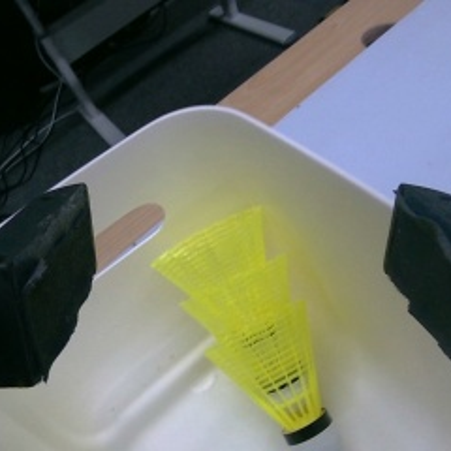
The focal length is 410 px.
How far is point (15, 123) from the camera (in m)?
1.605
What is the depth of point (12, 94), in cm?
151.1
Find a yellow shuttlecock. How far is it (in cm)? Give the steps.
Pixel: (264, 346)
Opposite edges: (205, 230), (303, 427)
Span in pixels = √((303 - 205)² + (427 - 230)²) = 220 px
Actual span ≈ 11.2 cm
Depth = focal length · actual span / span in pixels = 410 · 11.2 / 220 = 20.9 cm
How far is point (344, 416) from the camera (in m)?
0.226
